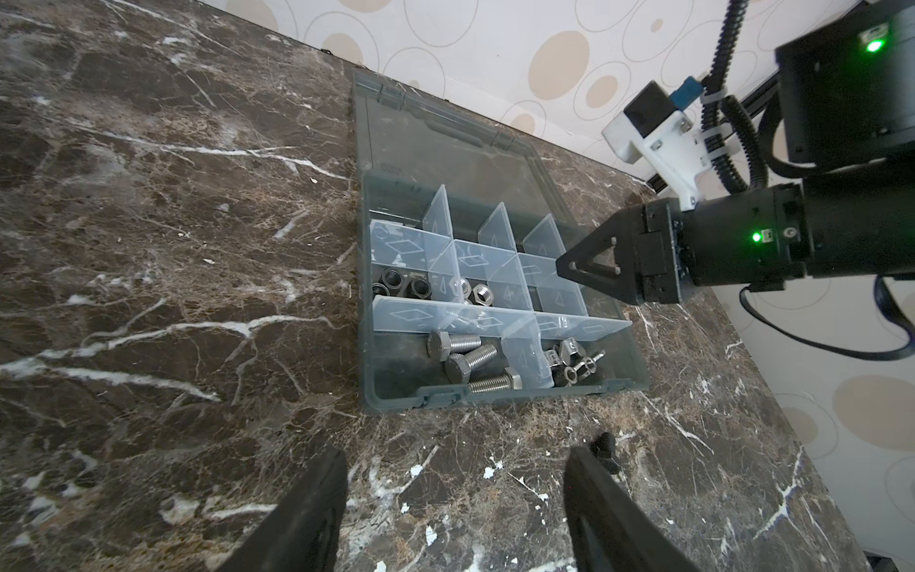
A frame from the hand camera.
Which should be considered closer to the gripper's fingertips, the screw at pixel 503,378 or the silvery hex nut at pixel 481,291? the screw
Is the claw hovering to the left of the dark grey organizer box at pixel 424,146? no
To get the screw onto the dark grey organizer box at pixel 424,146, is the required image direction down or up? up
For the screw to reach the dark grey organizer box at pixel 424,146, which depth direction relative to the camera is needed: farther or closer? farther
